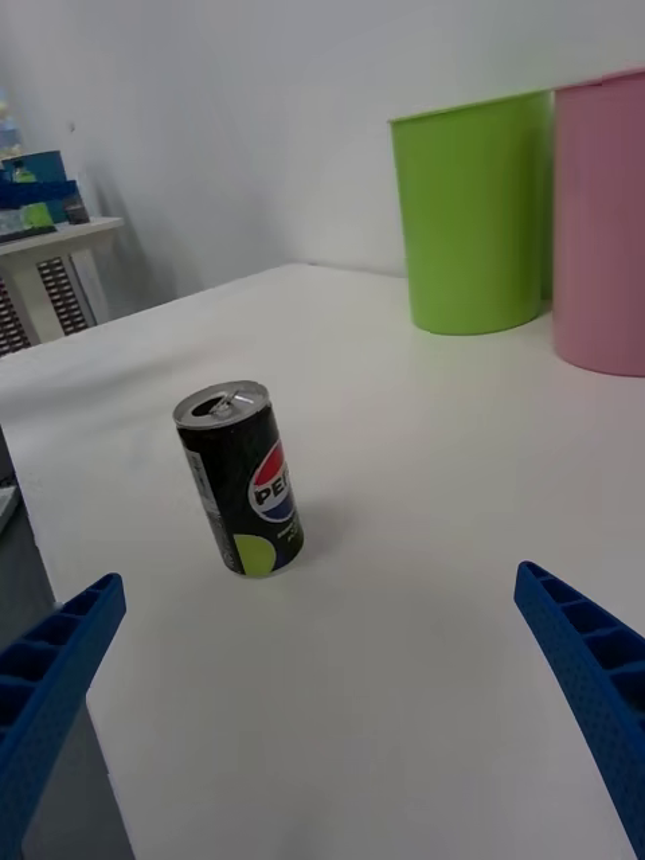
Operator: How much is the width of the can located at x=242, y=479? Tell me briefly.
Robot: Around 1.9 inches, I'd say.
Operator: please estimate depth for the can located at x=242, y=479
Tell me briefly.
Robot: Roughly 10.8 inches from the viewpoint.
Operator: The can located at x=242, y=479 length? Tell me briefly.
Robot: 4.5 inches, roughly.
